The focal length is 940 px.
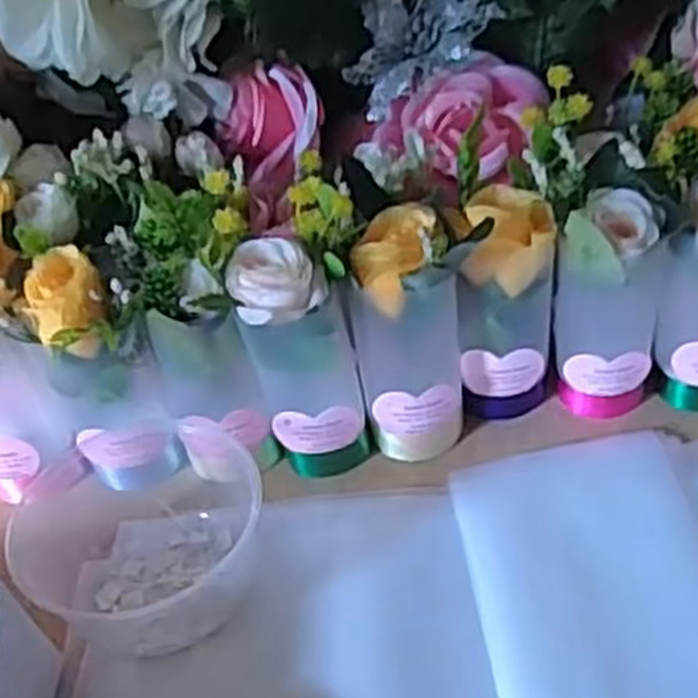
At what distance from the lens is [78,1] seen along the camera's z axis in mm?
475

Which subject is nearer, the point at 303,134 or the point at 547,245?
the point at 547,245

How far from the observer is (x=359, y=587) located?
17.66 inches

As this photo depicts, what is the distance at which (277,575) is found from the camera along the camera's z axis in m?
0.46

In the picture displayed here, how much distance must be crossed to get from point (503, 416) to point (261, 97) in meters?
0.22

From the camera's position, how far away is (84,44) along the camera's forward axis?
1.587ft

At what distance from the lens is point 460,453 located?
509mm

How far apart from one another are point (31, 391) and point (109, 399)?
0.04 meters

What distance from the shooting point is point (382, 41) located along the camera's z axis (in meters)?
0.51

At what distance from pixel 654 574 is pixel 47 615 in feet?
0.94

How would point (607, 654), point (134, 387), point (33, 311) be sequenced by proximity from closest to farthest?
point (607, 654) → point (33, 311) → point (134, 387)

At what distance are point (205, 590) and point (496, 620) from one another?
0.14 meters

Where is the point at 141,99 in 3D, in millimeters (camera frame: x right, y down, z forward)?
(-111, -134, 525)

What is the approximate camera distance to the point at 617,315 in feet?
1.61

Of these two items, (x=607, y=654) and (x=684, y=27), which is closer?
(x=607, y=654)

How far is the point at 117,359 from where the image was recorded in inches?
18.59

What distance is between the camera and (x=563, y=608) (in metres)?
0.42

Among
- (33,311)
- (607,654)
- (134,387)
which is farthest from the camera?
(134,387)

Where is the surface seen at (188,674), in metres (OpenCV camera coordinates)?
(-0.072, 0.147, 0.426)

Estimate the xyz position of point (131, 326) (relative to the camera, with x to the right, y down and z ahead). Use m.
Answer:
(-0.104, -0.010, 0.465)

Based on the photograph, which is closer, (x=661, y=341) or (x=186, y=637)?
(x=186, y=637)

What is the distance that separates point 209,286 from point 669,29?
267mm

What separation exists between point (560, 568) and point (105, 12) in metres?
0.37
